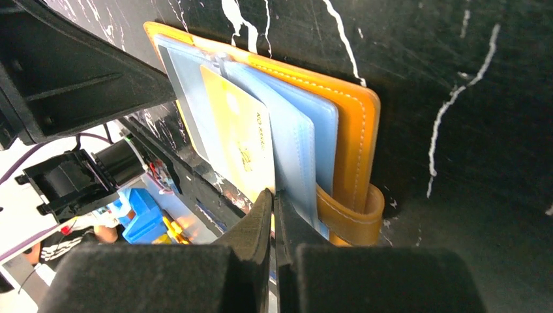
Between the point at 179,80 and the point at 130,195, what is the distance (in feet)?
2.373

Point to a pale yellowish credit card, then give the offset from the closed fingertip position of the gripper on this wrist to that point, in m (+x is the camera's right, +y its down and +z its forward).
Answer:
(239,131), offset (-0.017, -0.033, -0.009)

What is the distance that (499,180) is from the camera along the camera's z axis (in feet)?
0.241

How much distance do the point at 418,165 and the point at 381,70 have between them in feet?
0.107

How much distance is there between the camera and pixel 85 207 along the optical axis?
1.228 ft

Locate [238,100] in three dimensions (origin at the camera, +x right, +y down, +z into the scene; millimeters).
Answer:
(-17, -26, 124)

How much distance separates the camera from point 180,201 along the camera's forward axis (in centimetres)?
48.6

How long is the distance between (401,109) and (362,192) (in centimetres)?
3.7

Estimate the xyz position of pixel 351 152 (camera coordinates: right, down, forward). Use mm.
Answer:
(26, -2, 99)

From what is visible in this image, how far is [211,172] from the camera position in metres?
0.262

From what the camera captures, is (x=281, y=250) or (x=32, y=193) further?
(x=32, y=193)

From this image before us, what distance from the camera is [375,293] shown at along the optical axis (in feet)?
0.098

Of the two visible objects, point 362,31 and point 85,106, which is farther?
point 85,106

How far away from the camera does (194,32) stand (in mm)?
143

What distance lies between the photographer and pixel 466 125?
2.83 inches

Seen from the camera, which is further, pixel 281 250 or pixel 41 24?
pixel 41 24

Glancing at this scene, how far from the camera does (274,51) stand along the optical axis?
0.108 meters

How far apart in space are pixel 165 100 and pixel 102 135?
33.3 centimetres
